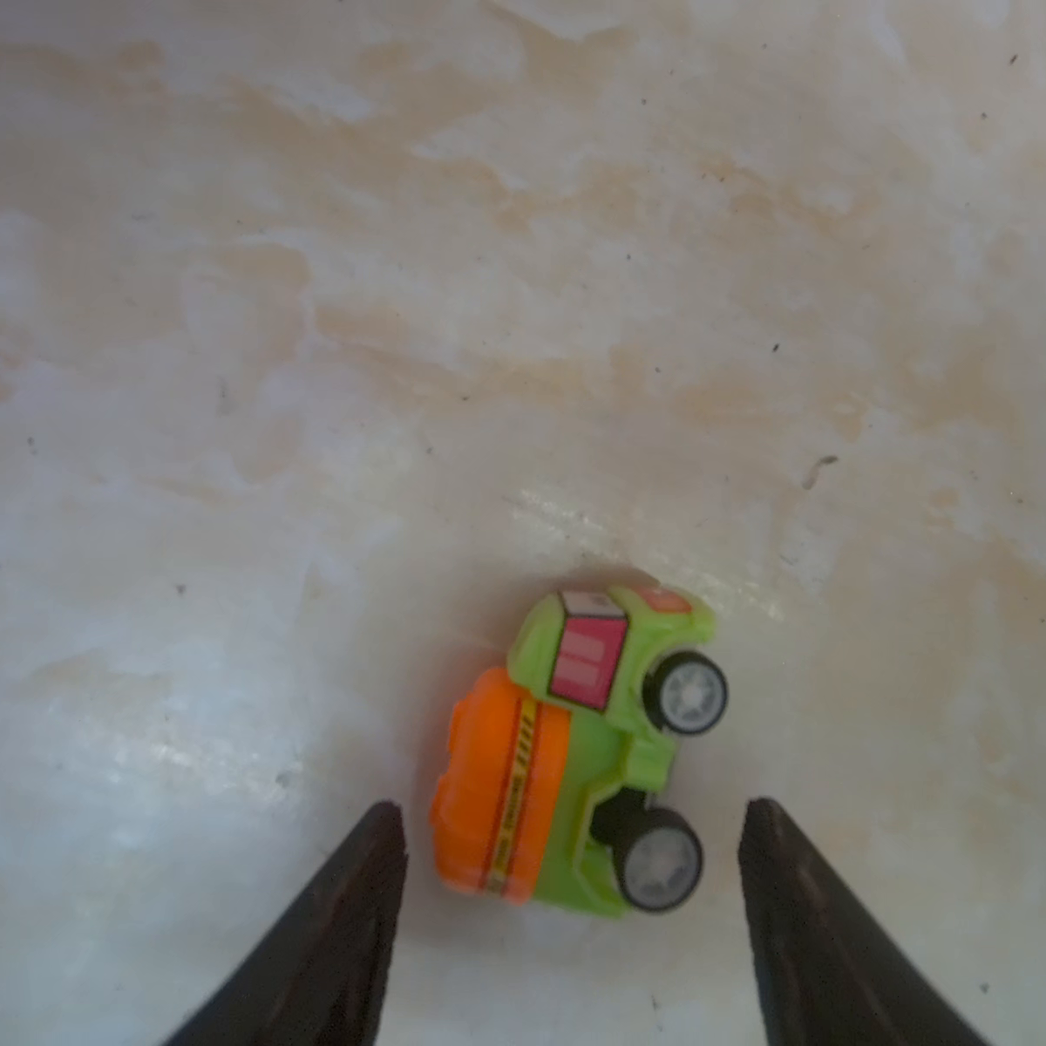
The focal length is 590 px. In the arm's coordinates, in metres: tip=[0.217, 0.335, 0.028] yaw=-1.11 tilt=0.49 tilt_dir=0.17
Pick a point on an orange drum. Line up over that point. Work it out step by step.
Orange drum: at (508, 735)
Going straight down, the gripper lands at: (565, 831)
Offset right in the picture ≈ -0.009 m
Offset up in the picture ≈ 0.019 m
Picture right, in the arm's axes = (cos(yaw), sin(yaw)) = (cos(-1.11), sin(-1.11)) = (0.445, -0.896)
Picture up, in the arm's axes = (-sin(yaw), cos(yaw)) = (0.896, 0.445)
Move = offset right × picture right + offset up × picture up = -0.009 × (0.445, -0.896) + 0.019 × (0.896, 0.445) = (0.013, 0.017) m
Goal = tip + move = (0.217, 0.335) + (0.013, 0.017) = (0.230, 0.352) m
Distance to move = √(0.013² + 0.017²) = 0.021 m
Lined up already (within 0.02 m)? 0.021 ≥ 0.02, so no
